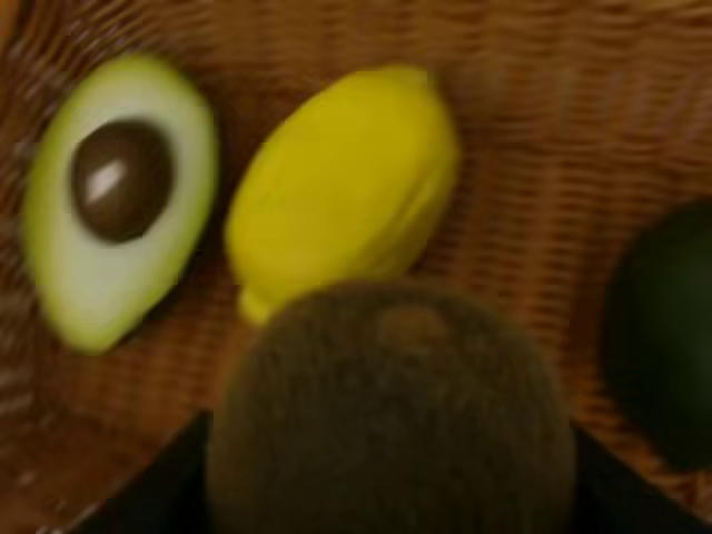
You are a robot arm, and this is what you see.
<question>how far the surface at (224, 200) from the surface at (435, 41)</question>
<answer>about 4.1 in</answer>
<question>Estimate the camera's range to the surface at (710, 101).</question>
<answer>about 9.4 in</answer>
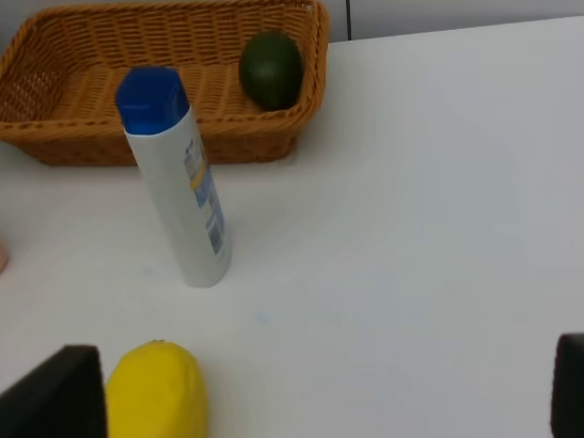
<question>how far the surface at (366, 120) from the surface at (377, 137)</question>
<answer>about 1.0 in</answer>
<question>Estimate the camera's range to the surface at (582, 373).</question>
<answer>about 4.2 in</answer>
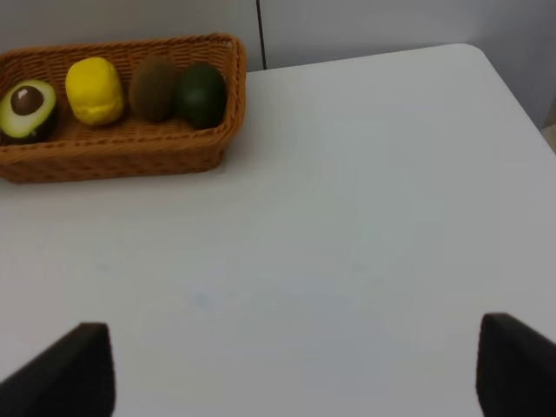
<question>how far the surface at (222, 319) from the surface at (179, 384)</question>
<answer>about 2.4 in</answer>
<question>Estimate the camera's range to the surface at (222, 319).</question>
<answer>about 17.0 in</answer>
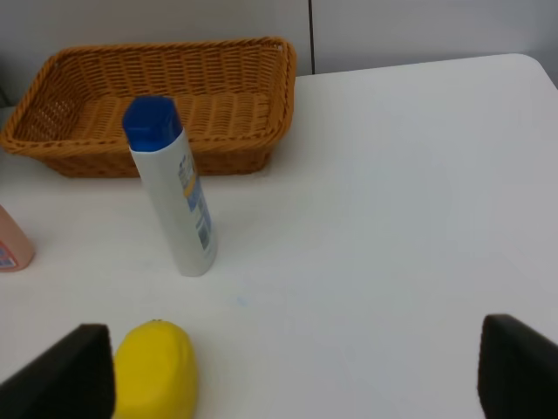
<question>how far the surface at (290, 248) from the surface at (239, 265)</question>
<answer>about 2.0 in</answer>
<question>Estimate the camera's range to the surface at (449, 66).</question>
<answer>about 25.6 in</answer>
